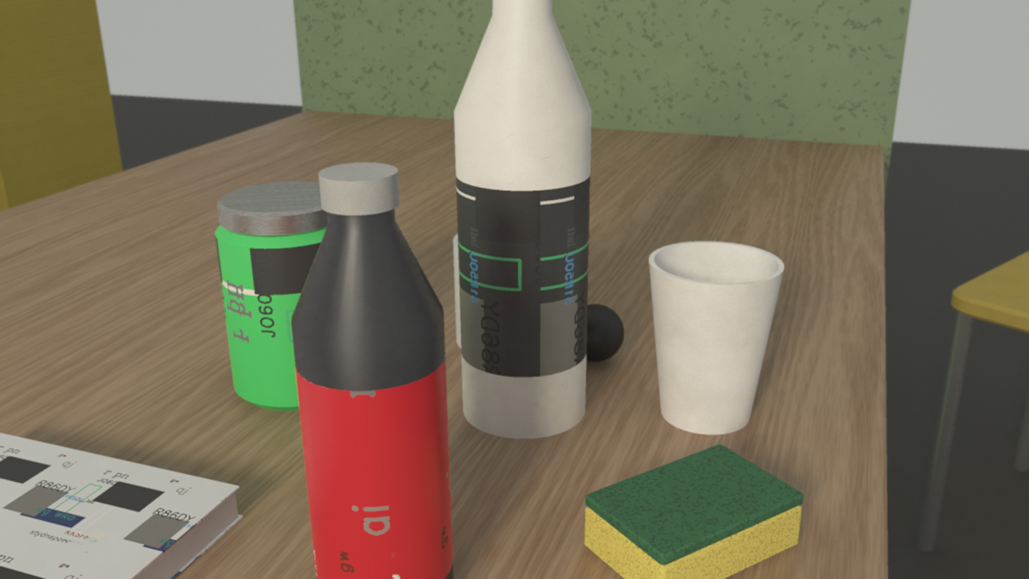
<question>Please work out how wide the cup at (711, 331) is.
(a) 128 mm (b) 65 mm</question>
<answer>b</answer>
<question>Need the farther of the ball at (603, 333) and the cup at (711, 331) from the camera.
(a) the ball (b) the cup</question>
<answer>a</answer>
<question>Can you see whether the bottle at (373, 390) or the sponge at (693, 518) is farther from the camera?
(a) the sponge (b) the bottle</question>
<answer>a</answer>
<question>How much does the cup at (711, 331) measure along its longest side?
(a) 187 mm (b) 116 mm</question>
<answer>b</answer>
